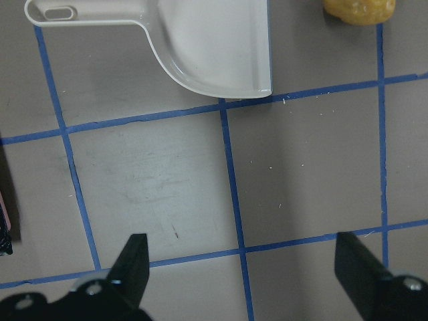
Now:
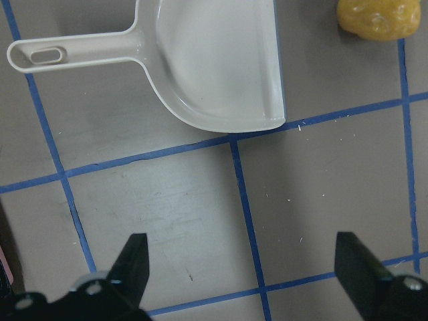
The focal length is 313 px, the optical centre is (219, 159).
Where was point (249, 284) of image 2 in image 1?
[230, 244]
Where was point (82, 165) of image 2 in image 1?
[83, 123]
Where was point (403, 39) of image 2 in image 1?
[381, 25]
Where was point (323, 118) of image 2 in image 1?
[305, 93]
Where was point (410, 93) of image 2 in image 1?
[385, 76]
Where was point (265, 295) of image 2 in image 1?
[244, 256]
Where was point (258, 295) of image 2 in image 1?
[238, 255]
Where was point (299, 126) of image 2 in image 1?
[283, 100]
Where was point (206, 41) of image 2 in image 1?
[204, 15]
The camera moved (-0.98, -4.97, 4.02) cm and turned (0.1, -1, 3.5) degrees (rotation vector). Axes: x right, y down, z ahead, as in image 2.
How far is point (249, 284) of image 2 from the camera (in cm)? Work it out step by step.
Same point in image 1: (230, 244)
Lens distortion: small
Corrected for the turn = (230, 244) rotated by (-0.1, 1, -3.5) degrees = (241, 244)
Shift in y = 244 - 284 = -40 px
Pixels from centre = 244 - 159 = 85 px
Depth = (focal length × move down - pixels from centre × move ahead) / shift = (313 × (-4.97) - 85 × 4.02) / (-40) = (-1555.61 - 341.7) / (-40) = -1897.31 / (-40) = 47.4 cm
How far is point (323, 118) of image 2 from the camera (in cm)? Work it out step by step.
Same point in image 1: (305, 93)
Lens distortion: small
Corrected for the turn = (305, 93) rotated by (-0.1, 1, -3.5) degrees = (307, 88)
Shift in y = 88 - 118 = -30 px
Pixels from centre = 88 - 159 = -71 px
Depth = (focal length × move down - pixels from centre × move ahead) / shift = (313 × (-4.97) - (-71) × 4.02) / (-30) = (-1555.61 - (-285.42)) / (-30) = -1270.19 / (-30) = 42.3 cm
